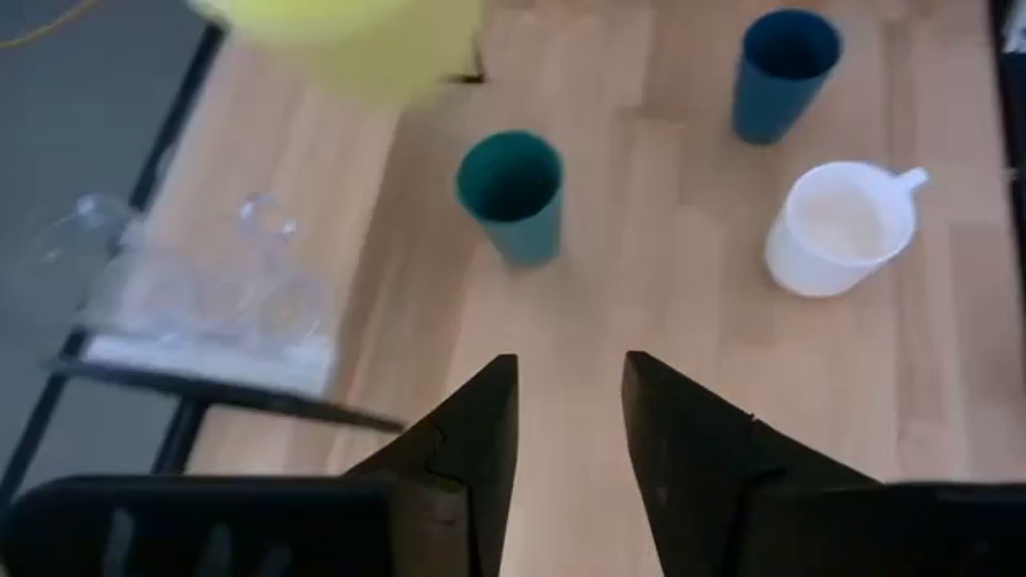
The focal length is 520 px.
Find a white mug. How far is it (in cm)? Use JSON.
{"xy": [842, 229], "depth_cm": 44.6}
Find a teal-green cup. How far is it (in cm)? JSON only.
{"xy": [510, 169], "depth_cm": 45.0}
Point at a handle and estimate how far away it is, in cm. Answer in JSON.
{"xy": [914, 177], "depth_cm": 39.3}
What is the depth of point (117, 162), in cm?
169.7
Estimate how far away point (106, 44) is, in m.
1.914
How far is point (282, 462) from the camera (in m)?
0.480
